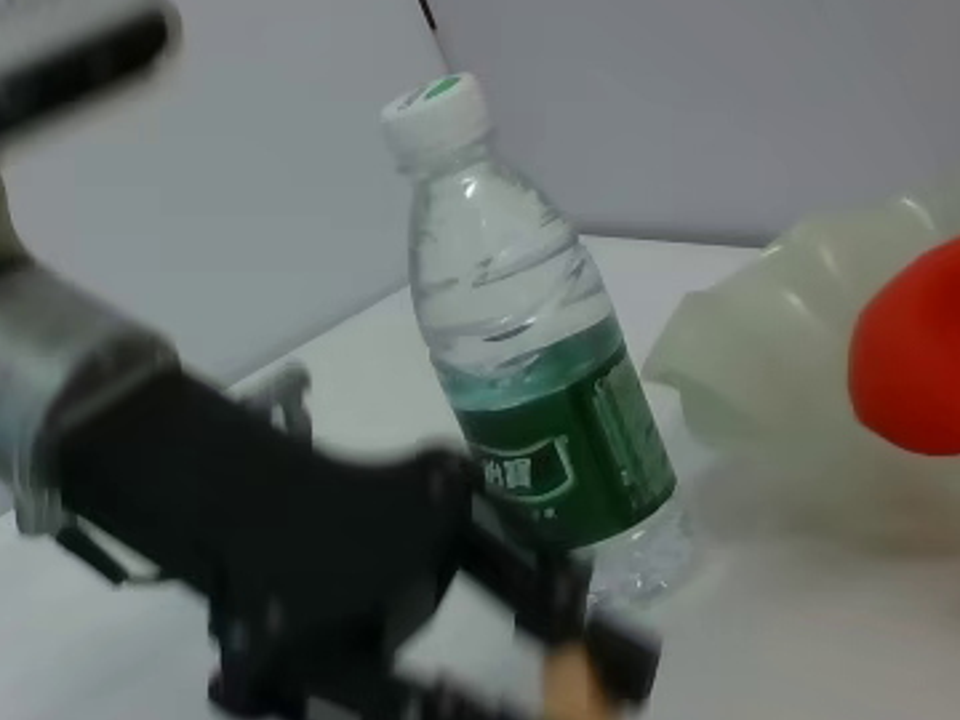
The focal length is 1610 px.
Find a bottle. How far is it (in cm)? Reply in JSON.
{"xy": [532, 350], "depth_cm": 49.4}
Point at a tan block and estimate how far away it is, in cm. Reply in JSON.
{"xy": [585, 710], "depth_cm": 39.0}
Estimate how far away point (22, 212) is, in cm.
88.7
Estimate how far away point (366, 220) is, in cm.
96.7
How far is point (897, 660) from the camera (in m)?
0.450
